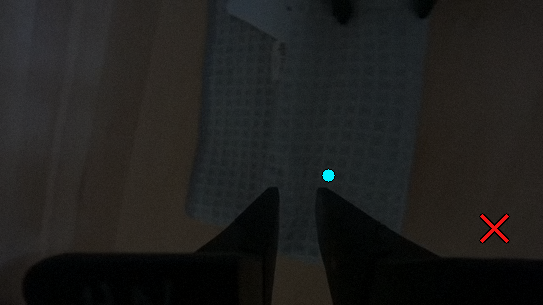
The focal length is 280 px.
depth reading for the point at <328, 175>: 16.2 centimeters.
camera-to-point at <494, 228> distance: 13.7 centimeters.
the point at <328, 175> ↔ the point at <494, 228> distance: 8.6 centimeters.
